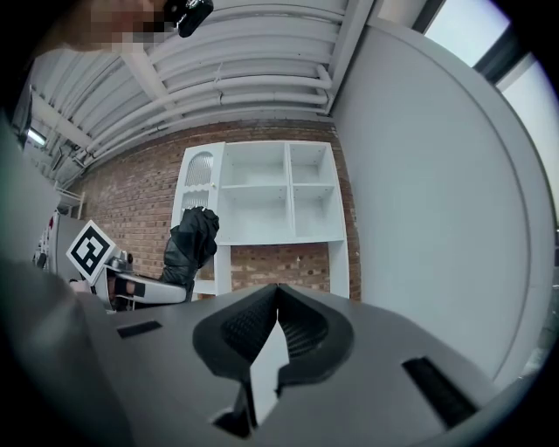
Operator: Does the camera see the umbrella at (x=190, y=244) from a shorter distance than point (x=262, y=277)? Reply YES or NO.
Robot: YES.
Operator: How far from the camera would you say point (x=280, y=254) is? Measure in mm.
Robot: It's 950 mm away.
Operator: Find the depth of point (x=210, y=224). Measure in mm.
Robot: It's roughly 218 mm from the lens.
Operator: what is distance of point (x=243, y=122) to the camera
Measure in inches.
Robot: Approximately 46.2 in.
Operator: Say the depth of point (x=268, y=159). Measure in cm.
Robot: Roughly 93.4 cm from the viewpoint.
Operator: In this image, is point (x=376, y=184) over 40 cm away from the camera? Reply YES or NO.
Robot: YES.
